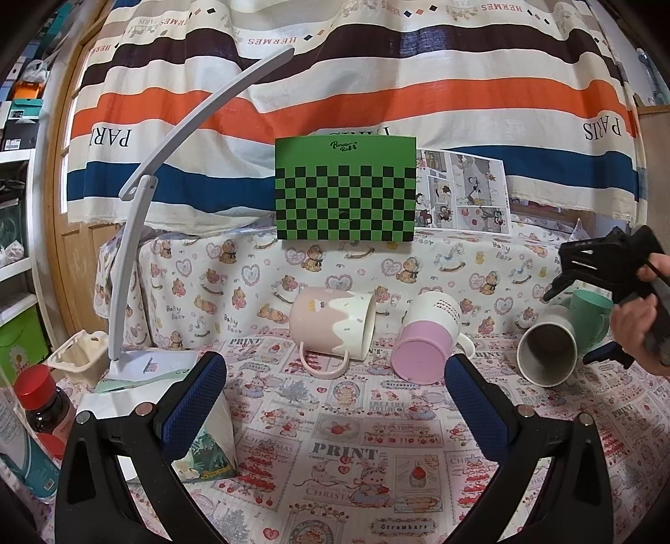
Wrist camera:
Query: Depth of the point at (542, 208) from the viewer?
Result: The camera is 41 centimeters from the point at (542, 208).
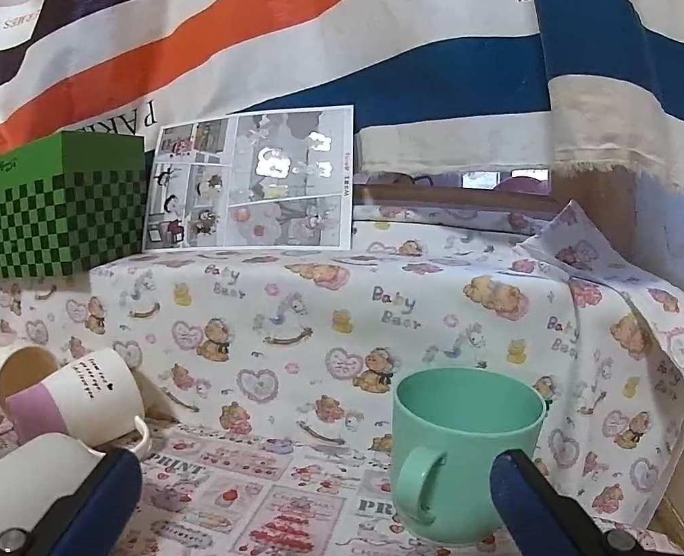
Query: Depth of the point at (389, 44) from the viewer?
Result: The camera is 33 centimeters from the point at (389, 44).
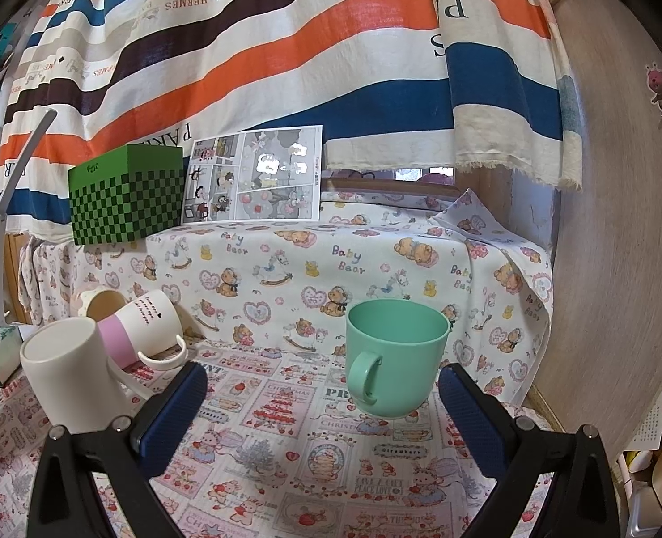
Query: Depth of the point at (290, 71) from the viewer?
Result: The camera is 35 centimeters from the point at (290, 71).
